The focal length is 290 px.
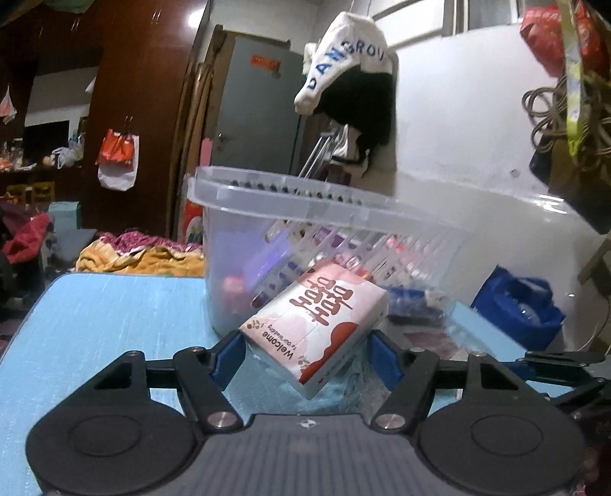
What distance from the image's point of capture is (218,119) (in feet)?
7.084

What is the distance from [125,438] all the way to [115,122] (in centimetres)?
240.5

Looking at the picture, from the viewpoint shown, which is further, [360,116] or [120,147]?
[120,147]

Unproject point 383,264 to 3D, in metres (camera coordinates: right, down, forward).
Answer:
(0.068, -0.005, 0.241)

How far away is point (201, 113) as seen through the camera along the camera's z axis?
2133 millimetres

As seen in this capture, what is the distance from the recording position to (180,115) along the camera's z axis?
1.829m

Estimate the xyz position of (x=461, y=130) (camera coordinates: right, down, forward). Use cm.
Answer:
(56.4, -50.7, 82.5)

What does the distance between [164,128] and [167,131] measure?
0.099ft

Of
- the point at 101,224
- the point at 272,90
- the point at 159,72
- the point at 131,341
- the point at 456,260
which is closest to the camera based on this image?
the point at 131,341

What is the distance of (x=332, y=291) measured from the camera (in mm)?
150

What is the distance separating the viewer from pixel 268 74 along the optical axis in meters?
2.123

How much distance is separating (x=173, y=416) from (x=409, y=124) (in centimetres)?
133.2

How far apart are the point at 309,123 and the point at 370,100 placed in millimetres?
1417

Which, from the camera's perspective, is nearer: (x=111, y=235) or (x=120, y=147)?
(x=111, y=235)

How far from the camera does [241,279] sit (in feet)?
0.668

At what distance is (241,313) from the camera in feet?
0.722

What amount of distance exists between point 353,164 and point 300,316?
1330 mm

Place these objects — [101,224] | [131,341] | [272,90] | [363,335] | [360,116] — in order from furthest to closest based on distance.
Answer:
[272,90] → [101,224] → [360,116] → [131,341] → [363,335]

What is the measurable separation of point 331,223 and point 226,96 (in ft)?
8.269

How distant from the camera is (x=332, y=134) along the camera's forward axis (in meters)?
1.693

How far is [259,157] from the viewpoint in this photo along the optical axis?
2443mm

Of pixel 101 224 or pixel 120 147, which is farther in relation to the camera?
pixel 101 224

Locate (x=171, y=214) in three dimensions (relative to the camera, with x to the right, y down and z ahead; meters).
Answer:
(-1.104, -0.462, 2.139)
